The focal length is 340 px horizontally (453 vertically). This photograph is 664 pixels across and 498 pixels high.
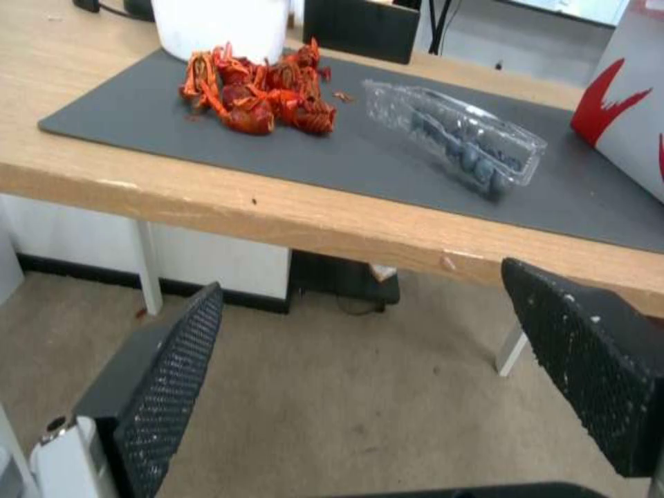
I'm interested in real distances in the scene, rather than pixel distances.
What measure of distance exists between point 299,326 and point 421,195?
95.0 cm

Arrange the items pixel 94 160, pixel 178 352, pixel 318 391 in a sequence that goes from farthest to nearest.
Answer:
pixel 318 391, pixel 94 160, pixel 178 352

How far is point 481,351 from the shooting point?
1281 mm

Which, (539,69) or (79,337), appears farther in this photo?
(539,69)

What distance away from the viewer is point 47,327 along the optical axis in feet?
3.575

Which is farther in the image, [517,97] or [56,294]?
[56,294]

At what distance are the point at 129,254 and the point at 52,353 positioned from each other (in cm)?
31.1

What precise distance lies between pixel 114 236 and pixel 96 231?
5.9cm

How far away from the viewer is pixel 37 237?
115.1 centimetres

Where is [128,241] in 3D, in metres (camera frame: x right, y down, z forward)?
(-0.684, -0.027, 1.139)

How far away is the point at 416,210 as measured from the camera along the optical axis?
1.033 ft

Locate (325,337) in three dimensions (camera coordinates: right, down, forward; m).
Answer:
(-0.017, 0.230, 1.212)

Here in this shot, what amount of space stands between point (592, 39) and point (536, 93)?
2.797m

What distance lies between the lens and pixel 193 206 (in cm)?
27.5

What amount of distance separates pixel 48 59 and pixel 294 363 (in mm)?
875

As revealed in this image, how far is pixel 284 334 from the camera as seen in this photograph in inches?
47.12

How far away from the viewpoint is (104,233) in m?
1.128

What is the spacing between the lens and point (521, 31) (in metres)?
2.693

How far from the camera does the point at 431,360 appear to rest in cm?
122.0

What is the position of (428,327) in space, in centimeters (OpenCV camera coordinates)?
(38.4, 22.2, 131.8)

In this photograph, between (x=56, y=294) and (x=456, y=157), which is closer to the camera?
(x=456, y=157)

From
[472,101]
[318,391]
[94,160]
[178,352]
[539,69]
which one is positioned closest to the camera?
[178,352]

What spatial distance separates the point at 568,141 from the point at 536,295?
0.543 meters
